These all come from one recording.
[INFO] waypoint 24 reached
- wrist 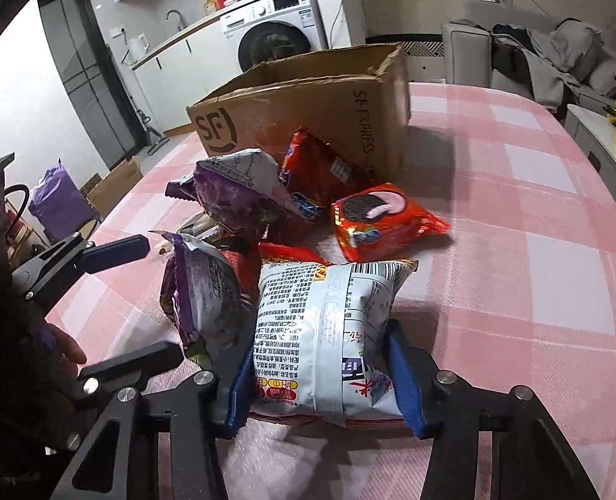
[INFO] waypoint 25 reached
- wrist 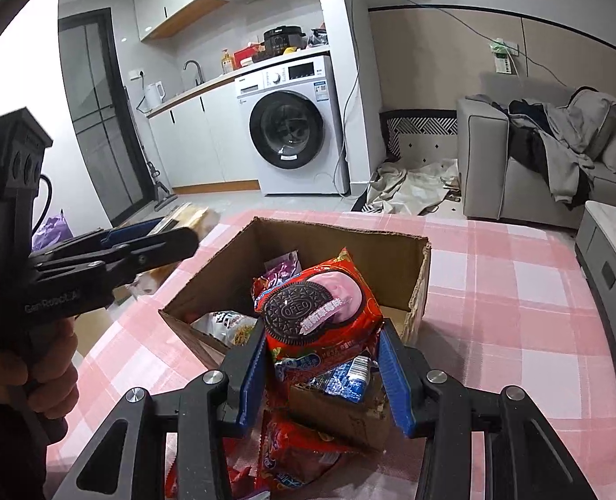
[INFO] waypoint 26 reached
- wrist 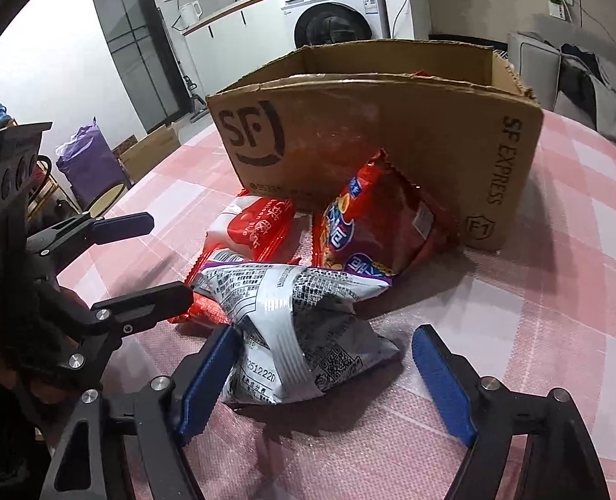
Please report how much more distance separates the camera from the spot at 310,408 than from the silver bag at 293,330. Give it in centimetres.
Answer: 3.0 cm
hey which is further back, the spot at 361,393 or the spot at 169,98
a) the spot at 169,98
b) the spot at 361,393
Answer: a) the spot at 169,98
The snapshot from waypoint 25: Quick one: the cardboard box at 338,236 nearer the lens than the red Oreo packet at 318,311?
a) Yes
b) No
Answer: b) No
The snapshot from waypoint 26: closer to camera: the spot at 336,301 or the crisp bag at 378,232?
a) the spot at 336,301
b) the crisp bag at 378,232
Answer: a) the spot at 336,301
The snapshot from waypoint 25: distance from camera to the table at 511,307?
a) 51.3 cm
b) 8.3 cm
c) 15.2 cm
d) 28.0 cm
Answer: d) 28.0 cm
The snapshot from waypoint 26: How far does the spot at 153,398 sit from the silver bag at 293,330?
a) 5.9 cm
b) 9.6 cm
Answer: a) 5.9 cm
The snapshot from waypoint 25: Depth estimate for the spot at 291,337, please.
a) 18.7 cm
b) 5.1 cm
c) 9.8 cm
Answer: c) 9.8 cm
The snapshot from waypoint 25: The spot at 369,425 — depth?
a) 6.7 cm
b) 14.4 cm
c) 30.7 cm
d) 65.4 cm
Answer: b) 14.4 cm
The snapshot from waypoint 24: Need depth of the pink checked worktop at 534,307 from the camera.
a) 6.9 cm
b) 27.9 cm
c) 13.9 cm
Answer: c) 13.9 cm
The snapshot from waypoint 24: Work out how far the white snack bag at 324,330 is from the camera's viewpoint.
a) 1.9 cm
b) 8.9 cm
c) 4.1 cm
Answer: b) 8.9 cm
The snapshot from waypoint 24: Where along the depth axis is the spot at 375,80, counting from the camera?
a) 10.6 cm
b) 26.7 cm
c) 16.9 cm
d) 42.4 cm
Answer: c) 16.9 cm
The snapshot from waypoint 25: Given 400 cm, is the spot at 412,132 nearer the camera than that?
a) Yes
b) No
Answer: a) Yes
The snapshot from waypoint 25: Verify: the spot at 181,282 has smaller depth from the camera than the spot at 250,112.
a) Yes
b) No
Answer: a) Yes
